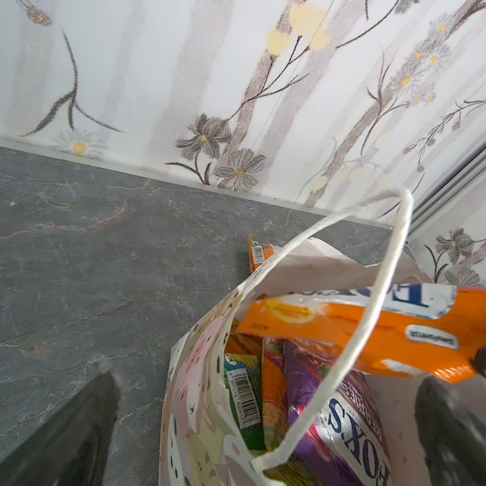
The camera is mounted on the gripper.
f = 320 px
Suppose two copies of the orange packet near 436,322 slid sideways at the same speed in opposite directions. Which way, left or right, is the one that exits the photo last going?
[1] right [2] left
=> [2]
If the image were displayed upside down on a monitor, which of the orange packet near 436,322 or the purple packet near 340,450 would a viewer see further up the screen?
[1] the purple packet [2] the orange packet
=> [1]
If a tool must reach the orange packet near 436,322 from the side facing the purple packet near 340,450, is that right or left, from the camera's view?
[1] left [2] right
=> [1]
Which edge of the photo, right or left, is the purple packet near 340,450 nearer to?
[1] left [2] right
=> [2]
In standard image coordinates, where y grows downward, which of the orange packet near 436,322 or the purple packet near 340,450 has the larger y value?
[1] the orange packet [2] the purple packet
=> [2]
